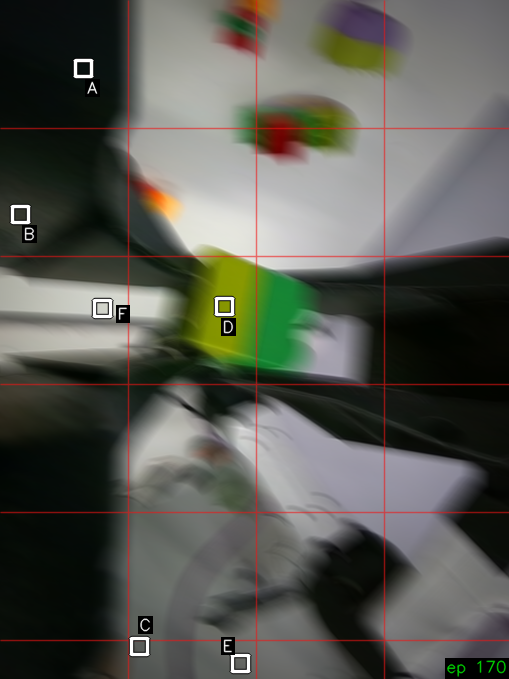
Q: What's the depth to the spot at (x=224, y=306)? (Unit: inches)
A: 5.1
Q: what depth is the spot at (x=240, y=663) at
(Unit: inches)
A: 42.3
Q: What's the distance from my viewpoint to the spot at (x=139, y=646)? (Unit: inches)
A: 54.6
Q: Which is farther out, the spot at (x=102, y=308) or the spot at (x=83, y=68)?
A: spot at (x=102, y=308)
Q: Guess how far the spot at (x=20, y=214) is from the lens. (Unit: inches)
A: 2.6
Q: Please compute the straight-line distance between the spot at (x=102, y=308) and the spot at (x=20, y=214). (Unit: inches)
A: 17.4
